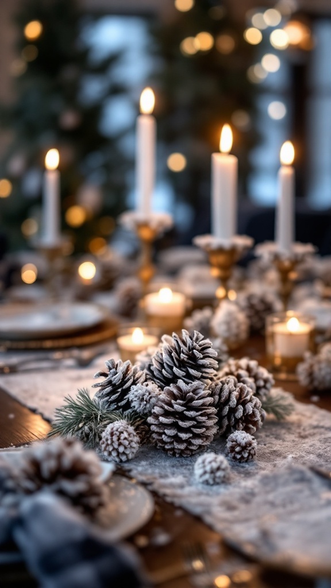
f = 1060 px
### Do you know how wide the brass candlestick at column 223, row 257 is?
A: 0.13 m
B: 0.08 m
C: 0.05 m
B

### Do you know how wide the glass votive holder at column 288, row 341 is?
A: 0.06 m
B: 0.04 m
A

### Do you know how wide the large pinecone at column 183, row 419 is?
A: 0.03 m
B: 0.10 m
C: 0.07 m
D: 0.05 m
C

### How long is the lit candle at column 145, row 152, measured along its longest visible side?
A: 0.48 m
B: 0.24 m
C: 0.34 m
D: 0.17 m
D

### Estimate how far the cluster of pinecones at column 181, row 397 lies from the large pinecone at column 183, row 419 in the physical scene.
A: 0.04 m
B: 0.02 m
B

